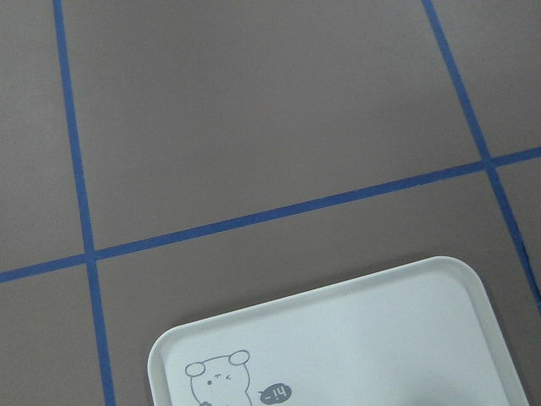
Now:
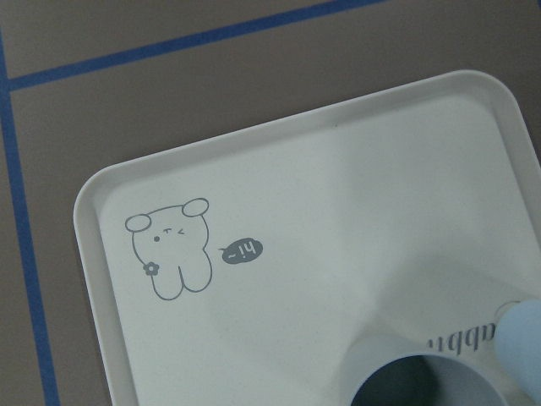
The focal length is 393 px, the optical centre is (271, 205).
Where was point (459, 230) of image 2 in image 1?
[441, 379]
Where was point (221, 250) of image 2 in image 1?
[259, 393]
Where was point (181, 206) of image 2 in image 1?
[228, 356]
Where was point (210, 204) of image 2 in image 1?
[250, 355]
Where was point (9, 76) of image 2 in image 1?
[96, 249]
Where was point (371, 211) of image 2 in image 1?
[374, 363]
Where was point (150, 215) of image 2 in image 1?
[204, 363]
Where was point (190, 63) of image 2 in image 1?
[235, 241]
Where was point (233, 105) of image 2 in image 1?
[268, 275]
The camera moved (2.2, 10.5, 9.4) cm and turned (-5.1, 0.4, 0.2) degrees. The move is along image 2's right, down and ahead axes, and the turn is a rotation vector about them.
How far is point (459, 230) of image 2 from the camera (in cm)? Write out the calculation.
Same point in image 1: (441, 379)
Lens distortion: small
Corrected for the turn = (441, 379) rotated by (5.1, -0.4, -0.2) degrees = (433, 338)
Shift in y = 338 − 230 = 108 px
Pixels from centre = 338 − 205 = 133 px
Depth = (focal length × move down − pixels from centre × move ahead) ÷ shift = (393 × 10.5 − 133 × 9.4) ÷ 108 = (4126.5 − 1250.2) ÷ 108 = 2876.3 ÷ 108 = 26.6 cm
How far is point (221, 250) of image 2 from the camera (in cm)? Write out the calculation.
Same point in image 1: (259, 393)
Lens distortion: small
Corrected for the turn = (259, 393) rotated by (5.1, -0.4, -0.2) degrees = (257, 352)
Shift in y = 352 − 250 = 102 px
Pixels from centre = 352 − 205 = 147 px
Depth = (focal length × move down − pixels from centre × move ahead) ÷ shift = (393 × 10.5 − 147 × 9.4) ÷ 102 = (4126.5 − 1381.8) ÷ 102 = 2744.7 ÷ 102 = 26.9 cm
